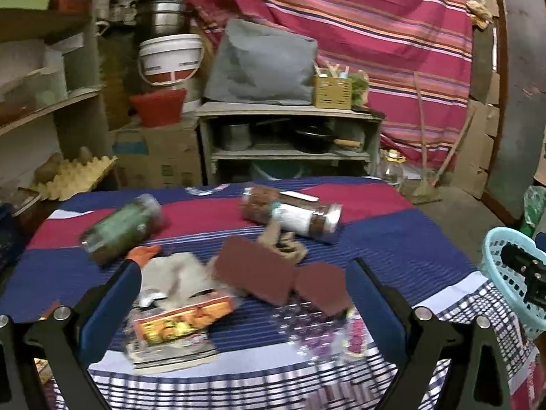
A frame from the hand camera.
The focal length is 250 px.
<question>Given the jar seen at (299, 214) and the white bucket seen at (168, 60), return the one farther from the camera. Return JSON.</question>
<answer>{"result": "white bucket"}</answer>
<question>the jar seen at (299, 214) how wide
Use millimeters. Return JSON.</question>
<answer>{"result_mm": 55}</answer>
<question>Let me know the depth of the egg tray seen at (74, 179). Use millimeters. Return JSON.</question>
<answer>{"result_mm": 702}</answer>
